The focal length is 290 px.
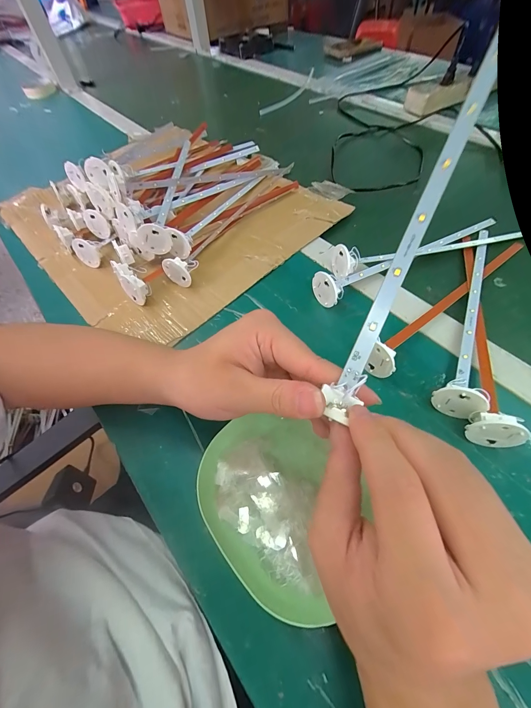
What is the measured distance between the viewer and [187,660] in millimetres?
294

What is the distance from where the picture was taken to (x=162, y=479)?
0.806 feet

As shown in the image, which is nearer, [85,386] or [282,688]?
[282,688]

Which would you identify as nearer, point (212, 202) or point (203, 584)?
point (203, 584)

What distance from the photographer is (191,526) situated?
0.228 meters

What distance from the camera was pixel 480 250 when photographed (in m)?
0.371

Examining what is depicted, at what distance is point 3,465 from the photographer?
0.423 metres

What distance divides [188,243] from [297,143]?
0.473 metres

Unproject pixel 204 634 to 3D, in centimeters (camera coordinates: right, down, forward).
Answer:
(-6.5, 30.0, 31.2)

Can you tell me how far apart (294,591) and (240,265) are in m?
0.330

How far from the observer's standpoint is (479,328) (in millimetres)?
294

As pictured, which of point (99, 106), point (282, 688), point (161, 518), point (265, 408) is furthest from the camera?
point (99, 106)

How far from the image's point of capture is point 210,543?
22.0 centimetres

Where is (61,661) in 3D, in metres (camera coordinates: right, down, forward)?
(-0.168, 0.254, 0.241)

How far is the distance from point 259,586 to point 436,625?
142 millimetres

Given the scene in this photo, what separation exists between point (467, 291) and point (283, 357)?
0.912 feet

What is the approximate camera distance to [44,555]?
12.48 inches

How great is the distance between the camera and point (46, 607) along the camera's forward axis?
0.272m

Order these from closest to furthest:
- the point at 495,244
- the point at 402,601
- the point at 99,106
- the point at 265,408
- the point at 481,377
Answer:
the point at 402,601
the point at 265,408
the point at 481,377
the point at 495,244
the point at 99,106

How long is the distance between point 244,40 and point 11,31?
1.408 meters

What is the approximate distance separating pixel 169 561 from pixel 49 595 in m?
0.118

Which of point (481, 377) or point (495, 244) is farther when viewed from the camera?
point (495, 244)

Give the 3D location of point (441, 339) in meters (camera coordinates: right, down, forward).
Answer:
(0.180, -0.015, 0.298)
